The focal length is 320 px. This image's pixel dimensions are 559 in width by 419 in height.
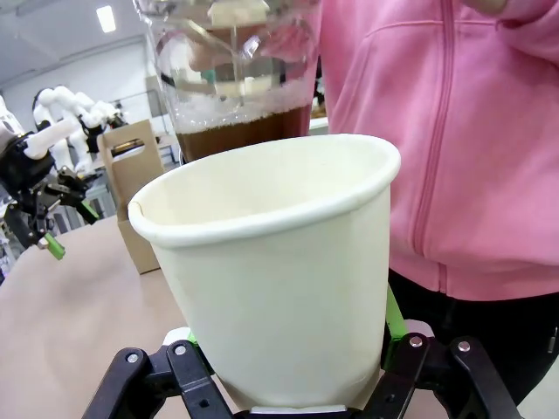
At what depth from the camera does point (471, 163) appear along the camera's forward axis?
7.34 inches

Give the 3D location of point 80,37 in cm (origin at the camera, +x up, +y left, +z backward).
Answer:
(274.6, 305.8, -366.7)

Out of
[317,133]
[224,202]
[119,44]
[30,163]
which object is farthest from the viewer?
[119,44]

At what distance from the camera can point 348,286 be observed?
7.3 cm

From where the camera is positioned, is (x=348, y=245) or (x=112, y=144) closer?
(x=348, y=245)

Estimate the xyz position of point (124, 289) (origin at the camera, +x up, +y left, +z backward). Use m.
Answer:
(-0.111, 0.235, -0.437)

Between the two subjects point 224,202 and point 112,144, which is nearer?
point 224,202

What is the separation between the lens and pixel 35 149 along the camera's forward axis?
1.017 ft

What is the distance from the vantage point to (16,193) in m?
0.331

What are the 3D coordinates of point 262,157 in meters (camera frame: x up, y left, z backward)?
(0.024, 0.007, -0.131)

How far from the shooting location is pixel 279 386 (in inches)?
3.35

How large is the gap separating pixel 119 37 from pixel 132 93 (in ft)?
3.716

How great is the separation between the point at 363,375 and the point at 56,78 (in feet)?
21.856

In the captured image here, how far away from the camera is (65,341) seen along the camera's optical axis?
1.088 feet

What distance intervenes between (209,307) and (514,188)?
20.1cm

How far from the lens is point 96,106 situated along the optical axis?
1837 millimetres

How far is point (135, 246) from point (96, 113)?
182.2 centimetres

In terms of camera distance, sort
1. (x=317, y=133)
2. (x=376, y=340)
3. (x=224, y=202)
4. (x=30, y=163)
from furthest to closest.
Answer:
1. (x=317, y=133)
2. (x=30, y=163)
3. (x=224, y=202)
4. (x=376, y=340)

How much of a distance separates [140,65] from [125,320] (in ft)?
20.202

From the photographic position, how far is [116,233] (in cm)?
65.5

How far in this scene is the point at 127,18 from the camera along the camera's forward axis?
12.168ft

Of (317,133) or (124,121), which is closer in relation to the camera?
(317,133)

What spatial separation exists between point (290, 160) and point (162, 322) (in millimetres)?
310
